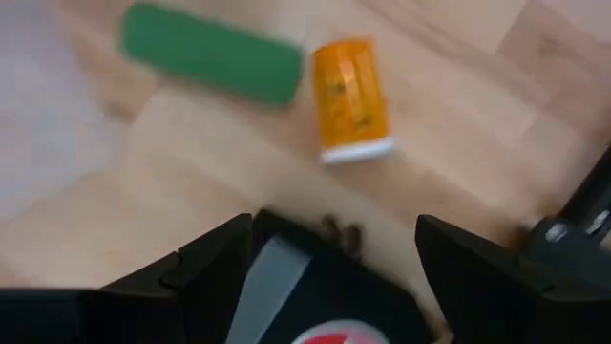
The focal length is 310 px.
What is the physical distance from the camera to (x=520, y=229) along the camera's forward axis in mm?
227

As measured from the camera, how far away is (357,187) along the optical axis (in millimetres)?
222

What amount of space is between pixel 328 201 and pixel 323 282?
2.74 inches

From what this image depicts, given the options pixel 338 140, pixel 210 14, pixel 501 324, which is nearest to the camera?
pixel 501 324

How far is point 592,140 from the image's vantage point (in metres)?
0.22

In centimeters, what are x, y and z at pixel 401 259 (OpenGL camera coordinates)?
(7.0, -6.3, -22.8)

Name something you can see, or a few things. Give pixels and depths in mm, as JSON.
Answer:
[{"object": "green cylinder", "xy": [211, 53], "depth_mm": 177}]

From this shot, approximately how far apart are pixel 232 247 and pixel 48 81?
0.718ft

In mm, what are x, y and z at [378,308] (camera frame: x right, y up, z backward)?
(42, -77, -177)

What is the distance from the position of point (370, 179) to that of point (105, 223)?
0.19 m

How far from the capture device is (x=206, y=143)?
0.711 feet

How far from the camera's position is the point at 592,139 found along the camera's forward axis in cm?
21.9

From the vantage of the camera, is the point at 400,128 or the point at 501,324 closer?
the point at 501,324

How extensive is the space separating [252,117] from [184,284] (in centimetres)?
16.7

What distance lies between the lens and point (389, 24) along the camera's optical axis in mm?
209

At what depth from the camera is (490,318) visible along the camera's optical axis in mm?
70

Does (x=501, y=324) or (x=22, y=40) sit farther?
(x=22, y=40)

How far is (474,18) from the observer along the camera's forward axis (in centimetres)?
20.9
